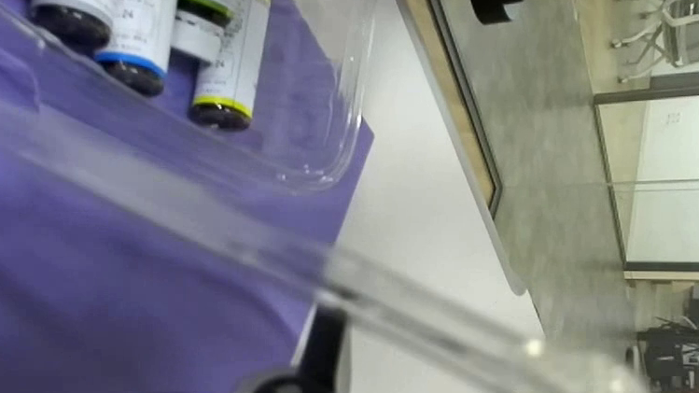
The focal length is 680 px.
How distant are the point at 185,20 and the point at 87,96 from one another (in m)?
0.050

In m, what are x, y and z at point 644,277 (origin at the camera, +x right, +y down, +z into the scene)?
(2.247, 0.615, 5.016)

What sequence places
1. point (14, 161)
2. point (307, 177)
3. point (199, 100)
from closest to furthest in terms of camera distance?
point (14, 161)
point (199, 100)
point (307, 177)

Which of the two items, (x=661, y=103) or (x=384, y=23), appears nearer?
(x=384, y=23)

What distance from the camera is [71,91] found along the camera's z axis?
0.235m

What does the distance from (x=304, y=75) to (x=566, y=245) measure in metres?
3.722

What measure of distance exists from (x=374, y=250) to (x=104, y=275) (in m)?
0.200

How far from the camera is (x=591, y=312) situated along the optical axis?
4421 mm

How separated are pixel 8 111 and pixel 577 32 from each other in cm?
434.2

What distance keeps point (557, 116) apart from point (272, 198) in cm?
362.6

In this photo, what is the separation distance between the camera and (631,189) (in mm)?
4793

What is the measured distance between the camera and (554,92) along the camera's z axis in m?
3.701

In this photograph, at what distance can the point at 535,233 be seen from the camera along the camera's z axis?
130.99 inches

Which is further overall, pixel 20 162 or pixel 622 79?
pixel 622 79

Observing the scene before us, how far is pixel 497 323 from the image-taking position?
0.616 m

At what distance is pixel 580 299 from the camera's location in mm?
4155

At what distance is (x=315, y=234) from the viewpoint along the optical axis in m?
0.364

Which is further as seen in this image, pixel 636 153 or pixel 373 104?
pixel 636 153

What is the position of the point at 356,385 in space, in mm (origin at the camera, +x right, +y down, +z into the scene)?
(4, 112, 398)

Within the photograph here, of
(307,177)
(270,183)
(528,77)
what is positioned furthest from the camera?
(528,77)

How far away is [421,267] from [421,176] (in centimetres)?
6.5

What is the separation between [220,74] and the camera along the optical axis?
0.920 feet

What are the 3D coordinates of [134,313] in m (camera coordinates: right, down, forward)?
(-0.080, 0.044, 0.262)
